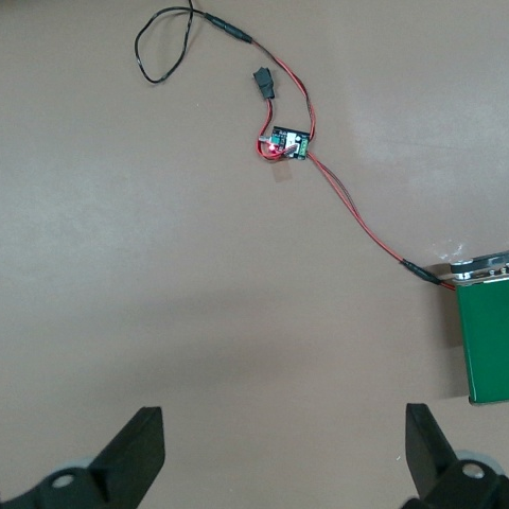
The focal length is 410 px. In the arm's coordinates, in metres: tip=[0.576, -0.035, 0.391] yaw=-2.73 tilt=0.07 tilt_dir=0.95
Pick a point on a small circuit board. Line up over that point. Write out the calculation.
Small circuit board: pixel (288, 142)
Spot straight below the gripper: (322, 268)
Gap right in the image ≈ -0.041 m
Gap up in the image ≈ 0.167 m
Image right, in the arm's axes = (cos(yaw), sin(yaw)) = (cos(-2.73), sin(-2.73)) = (-0.916, -0.400)
Image up, in the arm's axes = (-sin(yaw), cos(yaw)) = (0.400, -0.916)
Move = gap right * image right + gap up * image up = -0.041 * (-0.916, -0.400) + 0.167 * (0.400, -0.916) = (0.104, -0.137) m
Goal = tip + move = (0.576, -0.035) + (0.104, -0.137) = (0.680, -0.172) m
Distance to move = sqrt(0.104^2 + (-0.137)^2) = 0.172 m
Already lined up (within 0.02 m)? 0.172 >= 0.02, so no
